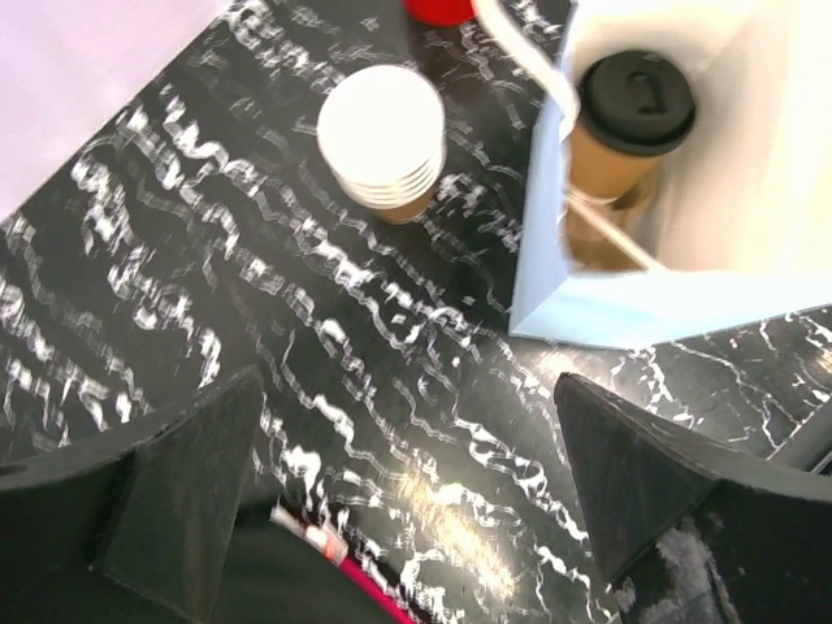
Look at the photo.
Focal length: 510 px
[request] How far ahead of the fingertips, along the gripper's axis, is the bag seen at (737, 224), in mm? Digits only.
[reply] 174
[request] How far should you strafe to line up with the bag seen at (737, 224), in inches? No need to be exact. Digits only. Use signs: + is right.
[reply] 8
